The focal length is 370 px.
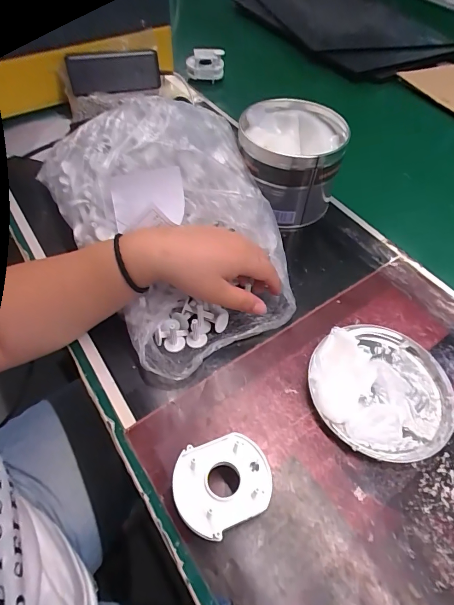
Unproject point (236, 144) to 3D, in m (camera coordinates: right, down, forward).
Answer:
(0.011, -0.181, 0.423)

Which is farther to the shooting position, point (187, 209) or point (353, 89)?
point (353, 89)

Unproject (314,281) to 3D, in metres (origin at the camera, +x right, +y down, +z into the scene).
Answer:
(0.100, -0.025, 0.424)

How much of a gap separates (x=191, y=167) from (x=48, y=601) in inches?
16.25

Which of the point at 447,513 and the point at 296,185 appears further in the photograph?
the point at 296,185

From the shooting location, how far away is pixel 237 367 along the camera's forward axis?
13.83 inches

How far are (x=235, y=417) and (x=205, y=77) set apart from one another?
0.68m

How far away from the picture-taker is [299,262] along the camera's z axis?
44.5 centimetres

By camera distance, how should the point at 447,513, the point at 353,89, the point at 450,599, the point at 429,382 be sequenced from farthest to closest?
the point at 353,89
the point at 429,382
the point at 447,513
the point at 450,599

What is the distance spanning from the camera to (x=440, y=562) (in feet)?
0.88

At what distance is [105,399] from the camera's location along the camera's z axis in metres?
0.33

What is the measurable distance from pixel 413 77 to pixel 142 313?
0.79 metres

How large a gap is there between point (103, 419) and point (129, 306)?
0.11 m

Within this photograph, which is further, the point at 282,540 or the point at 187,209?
the point at 187,209

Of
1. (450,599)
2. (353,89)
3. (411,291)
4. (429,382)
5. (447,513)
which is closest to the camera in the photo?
(450,599)

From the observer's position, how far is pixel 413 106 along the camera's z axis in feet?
2.52

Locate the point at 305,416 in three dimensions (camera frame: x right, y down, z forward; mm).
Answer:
(70, 101, 328)

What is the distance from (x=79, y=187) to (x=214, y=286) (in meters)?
0.19

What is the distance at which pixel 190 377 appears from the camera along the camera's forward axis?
342 mm

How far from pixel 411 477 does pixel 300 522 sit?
0.10 metres

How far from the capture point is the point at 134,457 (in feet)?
0.99

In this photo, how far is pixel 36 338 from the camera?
1.096 feet

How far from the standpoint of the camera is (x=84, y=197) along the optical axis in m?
0.39
